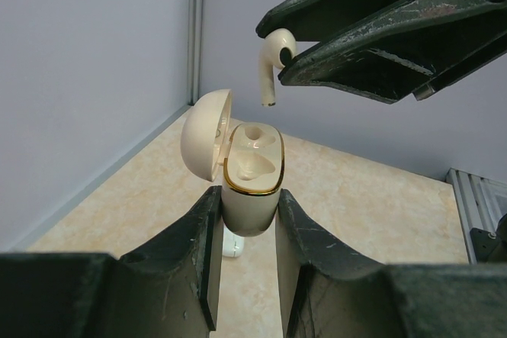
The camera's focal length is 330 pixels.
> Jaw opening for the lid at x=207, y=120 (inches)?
0.6
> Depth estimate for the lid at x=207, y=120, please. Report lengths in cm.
11.7
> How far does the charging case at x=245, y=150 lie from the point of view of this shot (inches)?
5.0
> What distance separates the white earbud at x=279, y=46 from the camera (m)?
0.125
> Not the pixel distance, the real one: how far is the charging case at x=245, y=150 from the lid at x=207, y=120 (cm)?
2.0
